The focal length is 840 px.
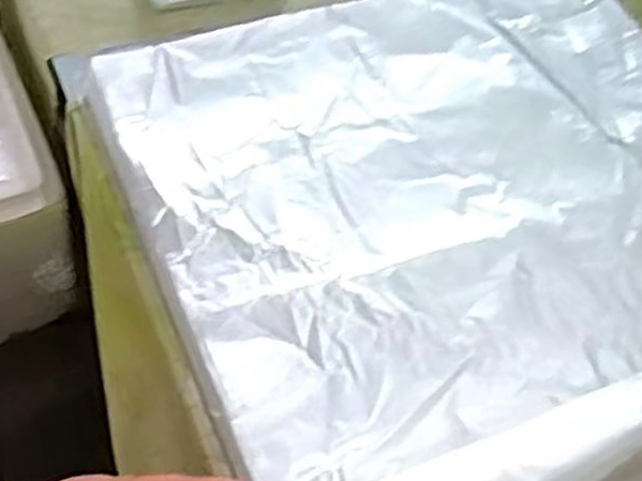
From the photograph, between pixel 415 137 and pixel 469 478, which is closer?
pixel 469 478

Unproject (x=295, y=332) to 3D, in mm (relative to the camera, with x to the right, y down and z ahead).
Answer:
(-12, 42, 384)

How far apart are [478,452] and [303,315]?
0.102m

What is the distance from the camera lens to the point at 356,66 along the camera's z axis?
47.7cm

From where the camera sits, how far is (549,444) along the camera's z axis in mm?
329

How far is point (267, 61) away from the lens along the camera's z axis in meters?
0.468

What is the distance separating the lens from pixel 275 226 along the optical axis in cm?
41.5

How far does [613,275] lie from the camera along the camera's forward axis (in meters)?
0.424

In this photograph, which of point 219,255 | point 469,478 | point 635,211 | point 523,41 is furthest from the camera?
point 523,41

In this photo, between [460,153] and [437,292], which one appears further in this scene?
[460,153]

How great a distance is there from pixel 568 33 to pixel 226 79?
19.8 centimetres

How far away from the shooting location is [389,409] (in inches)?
14.49

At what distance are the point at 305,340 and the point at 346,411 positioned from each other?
3.8 cm

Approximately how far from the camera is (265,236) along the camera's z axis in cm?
41.0

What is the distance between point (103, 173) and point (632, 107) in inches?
11.20

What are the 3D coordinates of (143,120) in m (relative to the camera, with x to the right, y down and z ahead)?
(-0.094, -0.063, 0.438)

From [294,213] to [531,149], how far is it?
131mm

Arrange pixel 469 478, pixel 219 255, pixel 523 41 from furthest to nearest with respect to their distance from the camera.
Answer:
pixel 523 41 → pixel 219 255 → pixel 469 478

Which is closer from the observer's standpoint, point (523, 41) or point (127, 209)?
point (127, 209)

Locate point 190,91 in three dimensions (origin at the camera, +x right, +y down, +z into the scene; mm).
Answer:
(-71, -81, 454)

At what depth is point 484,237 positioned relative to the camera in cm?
42.8

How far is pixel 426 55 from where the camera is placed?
48.7cm

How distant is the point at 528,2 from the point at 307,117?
0.161 meters
